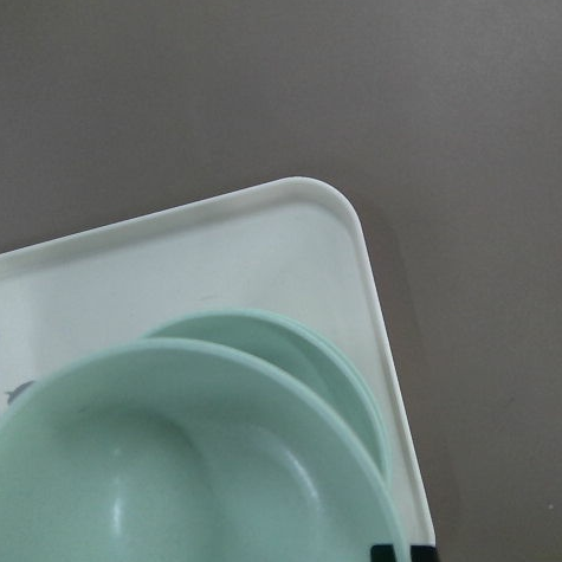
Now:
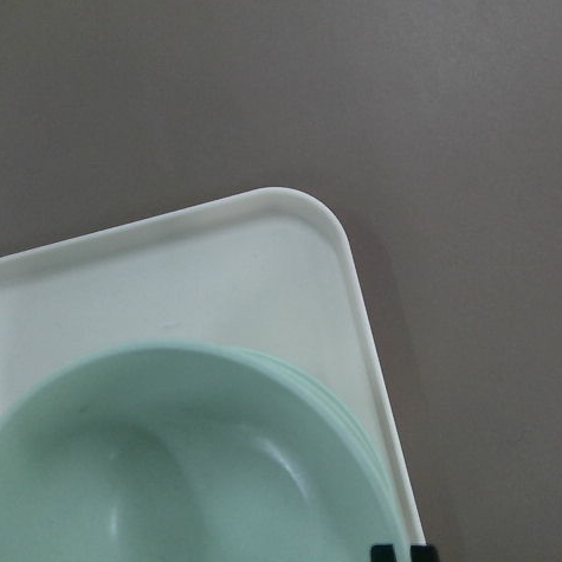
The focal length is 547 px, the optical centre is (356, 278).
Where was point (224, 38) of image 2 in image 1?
[254, 45]
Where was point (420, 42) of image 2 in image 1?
[429, 47]
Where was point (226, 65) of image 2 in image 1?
[256, 69]
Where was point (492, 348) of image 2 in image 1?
[489, 321]
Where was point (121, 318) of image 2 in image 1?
[163, 291]
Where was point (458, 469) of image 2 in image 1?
[456, 427]
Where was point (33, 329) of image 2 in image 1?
[89, 299]
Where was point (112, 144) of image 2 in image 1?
[157, 139]
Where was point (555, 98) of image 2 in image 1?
[550, 97]
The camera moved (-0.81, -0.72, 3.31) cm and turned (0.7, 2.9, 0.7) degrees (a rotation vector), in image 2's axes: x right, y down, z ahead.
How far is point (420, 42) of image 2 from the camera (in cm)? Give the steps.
Match in image 1: (429, 47)
Lens distortion: small
Corrected for the turn = (429, 47) rotated by (-0.7, -2.9, -0.7) degrees = (398, 55)
Parallax in x = 398 - 420 = -22 px
Pixels from centre = 398 - 356 = 42 px
Depth = (focal length * move right - pixels from centre * move ahead) / parallax = (547 * (-0.81) - 42 * 3.31) / (-22) = (-443.07 - 139.02) / (-22) = -582.09 / (-22) = 26.5 cm
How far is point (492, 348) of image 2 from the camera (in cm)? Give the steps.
Match in image 1: (489, 321)
Lens distortion: small
Corrected for the turn = (489, 321) rotated by (-0.7, -2.9, -0.7) degrees = (461, 326)
Parallax in x = 461 - 492 = -31 px
Pixels from centre = 461 - 356 = 105 px
Depth = (focal length * move right - pixels from centre * move ahead) / parallax = (547 * (-0.81) - 105 * 3.31) / (-31) = (-443.07 - 347.55) / (-31) = -790.62 / (-31) = 25.5 cm
